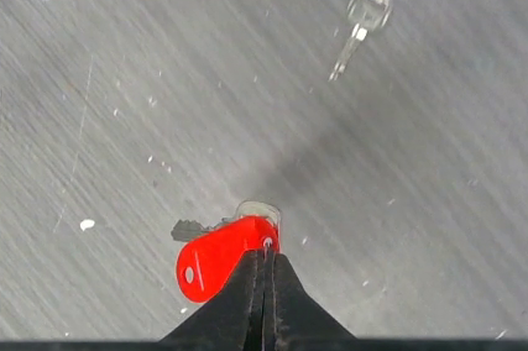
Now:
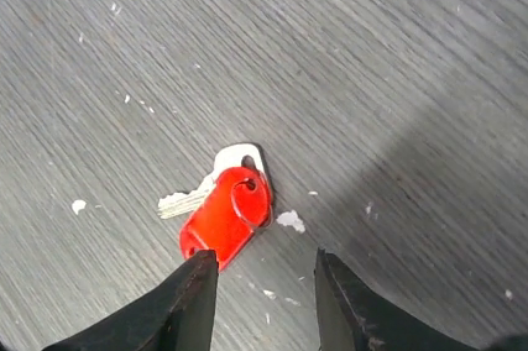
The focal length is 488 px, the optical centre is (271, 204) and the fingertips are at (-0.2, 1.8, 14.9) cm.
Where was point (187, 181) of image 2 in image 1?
[190, 217]
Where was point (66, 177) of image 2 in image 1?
[78, 202]
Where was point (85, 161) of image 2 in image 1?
[102, 194]
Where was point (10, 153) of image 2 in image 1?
[15, 178]
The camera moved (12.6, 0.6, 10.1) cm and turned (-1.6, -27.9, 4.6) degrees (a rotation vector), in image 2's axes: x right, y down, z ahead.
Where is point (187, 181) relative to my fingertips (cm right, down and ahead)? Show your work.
Same point in image 1: (190, 217)
Lens distortion: small
With the camera's turn undone = (190, 217) rotated by (1.6, 27.9, -4.6) degrees = (435, 200)
Parallax in x = 435 − 187 = 248 px
Pixels from centre = 435 − 271 = 164 px
Depth = (focal length × move right − pixels from centre × move ahead) / parallax = (488 × 12.6 − 164 × 10.1) / 248 = (6148.8 − 1656.4) / 248 = 4492.4 / 248 = 18.1 cm
Right of the camera = (x − centre x) × depth / focal length = (187 − 271) × 18.1 / 488 = -3.1 cm
Down from the camera = (y − centre y) × depth / focal length = (181 − 204) × 18.1 / 488 = -0.9 cm
Offset = (right, down, depth) − fingertips = (-3.1, -0.9, 18.1) − (-0.2, 1.8, 14.9) = (-2.9, -2.7, 3.2) cm
If I closed now, would that point be between the fingertips? no
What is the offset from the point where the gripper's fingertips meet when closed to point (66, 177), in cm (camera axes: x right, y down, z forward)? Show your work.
Same point in image 1: (78, 202)
Lens distortion: small
With the camera's turn undone = (78, 202) rotated by (1.6, 27.9, -4.6) degrees = (325, 194)
Parallax in x = 325 − 66 = 259 px
Pixels from centre = 325 − 271 = 54 px
Depth = (focal length × move right − pixels from centre × move ahead) / parallax = (488 × 12.6 − 54 × 10.1) / 259 = (6148.8 − 545.4) / 259 = 5603.4 / 259 = 21.6 cm
Right of the camera = (x − centre x) × depth / focal length = (66 − 271) × 21.6 / 488 = -9.1 cm
Down from the camera = (y − centre y) × depth / focal length = (177 − 204) × 21.6 / 488 = -1.2 cm
Offset = (right, down, depth) − fingertips = (-9.1, -1.2, 21.6) − (-0.2, 1.8, 14.9) = (-8.9, -3.0, 6.7) cm
If I closed now, would that point be between the fingertips? no
